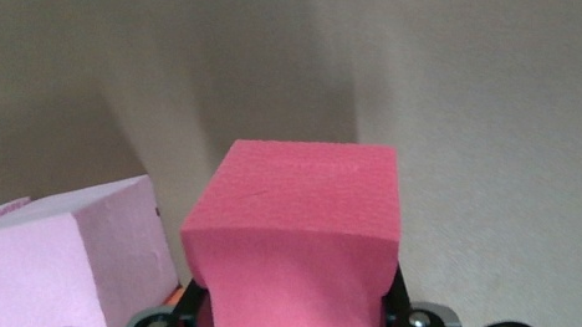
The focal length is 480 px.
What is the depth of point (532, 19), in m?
0.223
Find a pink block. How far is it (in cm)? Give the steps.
Pixel: (289, 234)
Endpoints: (190, 268), (394, 268)
Size in the image = 394 - 190 = 204 px
Physical size: about 5.4 cm
Distance = focal length * physical size / size in the image = 480 * 5.4 / 204 = 12.7 cm
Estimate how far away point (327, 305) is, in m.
0.129
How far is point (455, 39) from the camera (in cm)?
22.5
